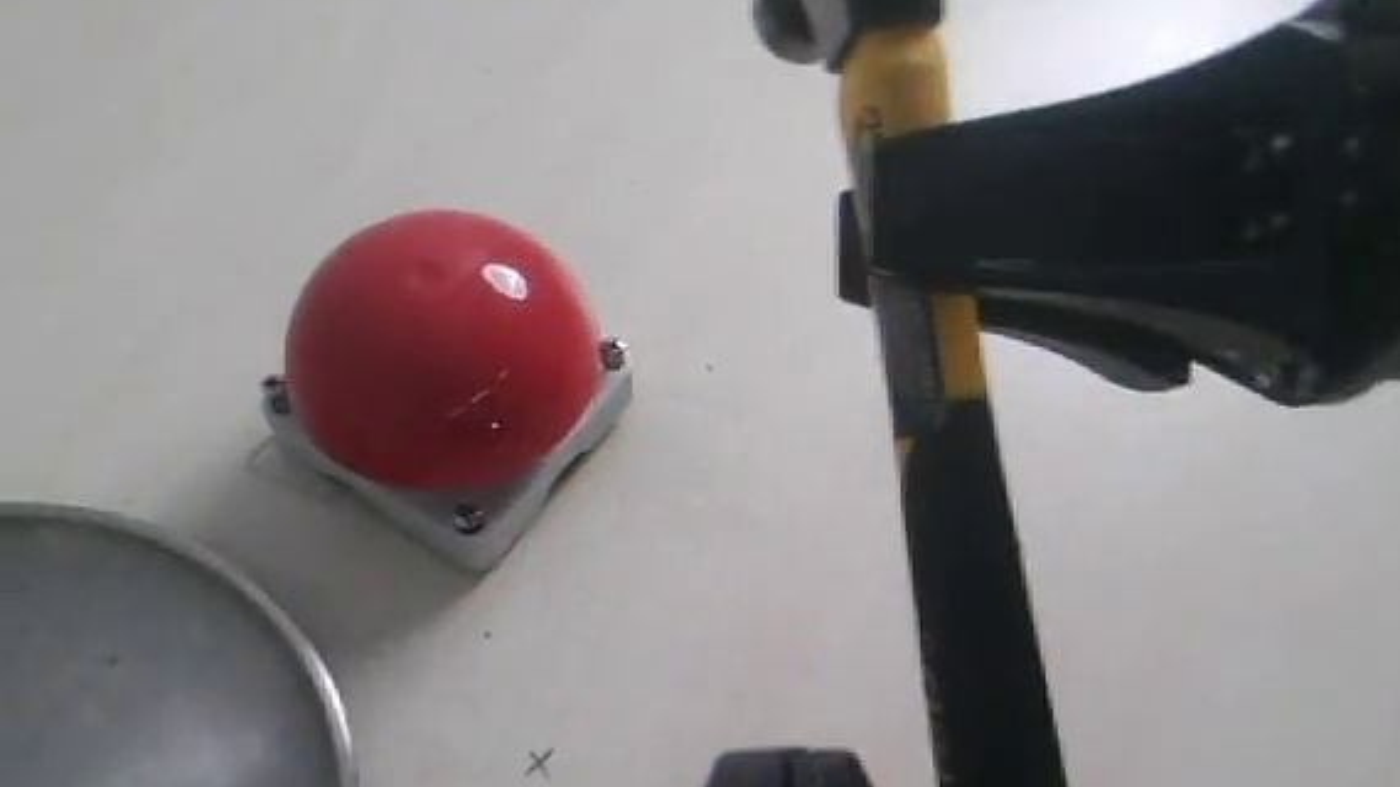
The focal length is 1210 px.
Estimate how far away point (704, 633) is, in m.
0.38
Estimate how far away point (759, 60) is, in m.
0.49
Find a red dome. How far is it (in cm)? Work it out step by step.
Pixel: (439, 348)
Edge pixels: (286, 351), (596, 351)
Size in pixels = 596 - 286 = 310 px
Physical size ~ 8.7 cm
Distance from the camera = focal length * physical size / size in pixels = 1210 * 8.7 / 310 = 34.0 cm
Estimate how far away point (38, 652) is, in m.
0.35
